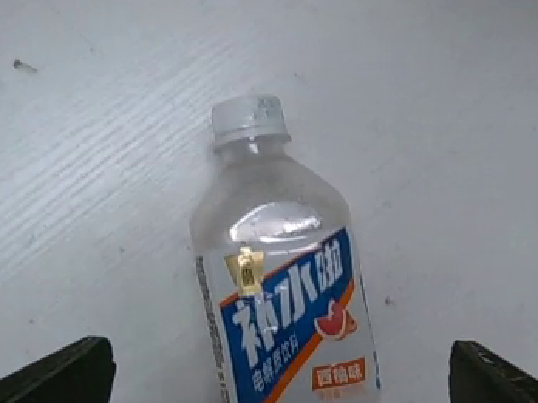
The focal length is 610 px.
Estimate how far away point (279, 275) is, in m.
0.222
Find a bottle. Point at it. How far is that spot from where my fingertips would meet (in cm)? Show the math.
Where the fingertips would meet: at (277, 353), depth ≈ 14.9 cm
Bottle: at (271, 233), depth ≈ 22.4 cm
Ahead = object depth − fingertip depth = 22.4 − 14.9 = 7.5 cm
Right of the fingertips ≈ -0.5 cm
Down from the fingertips ≈ -3.6 cm
Total distance = √(ahead² + right² + down²) = √(7.5² + (-0.5)² + (-3.6)²) = 8.3 cm
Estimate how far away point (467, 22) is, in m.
0.302
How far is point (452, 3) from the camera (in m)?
0.301
